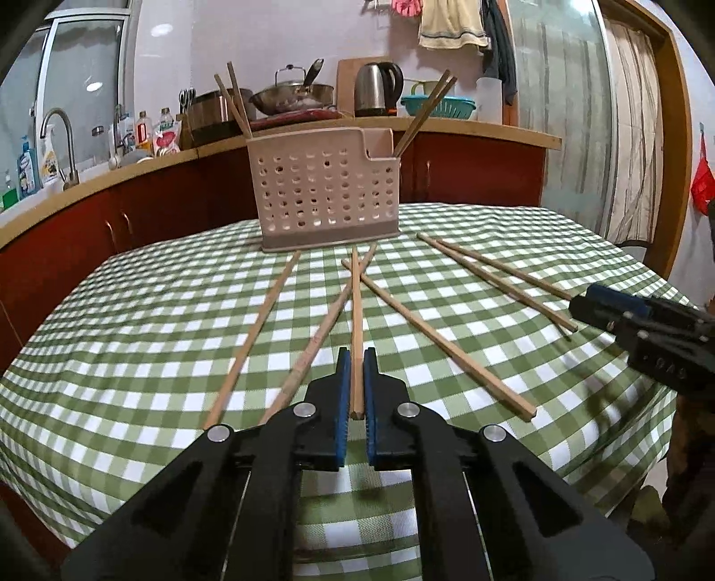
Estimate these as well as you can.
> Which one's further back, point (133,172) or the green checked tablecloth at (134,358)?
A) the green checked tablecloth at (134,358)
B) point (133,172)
B
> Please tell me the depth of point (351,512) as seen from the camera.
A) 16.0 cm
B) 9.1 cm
B
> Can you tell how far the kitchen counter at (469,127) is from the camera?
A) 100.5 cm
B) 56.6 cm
B
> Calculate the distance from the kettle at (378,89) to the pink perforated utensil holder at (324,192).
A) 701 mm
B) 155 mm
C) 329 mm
A
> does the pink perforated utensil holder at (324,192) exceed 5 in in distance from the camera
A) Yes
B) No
A
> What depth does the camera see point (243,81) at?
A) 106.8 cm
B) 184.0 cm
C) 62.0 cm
A
